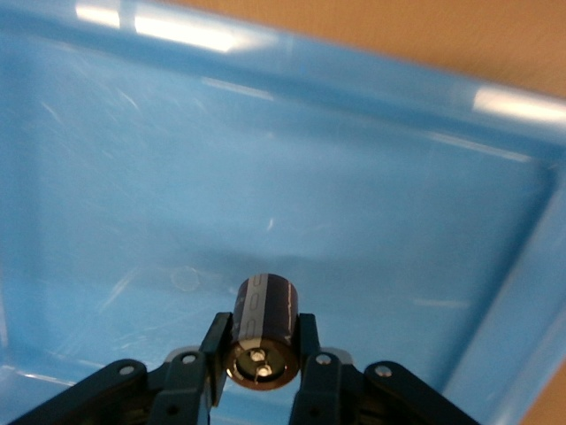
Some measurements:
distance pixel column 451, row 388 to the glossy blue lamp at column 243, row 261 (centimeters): Can't see any glossy blue lamp.
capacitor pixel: column 263, row 329
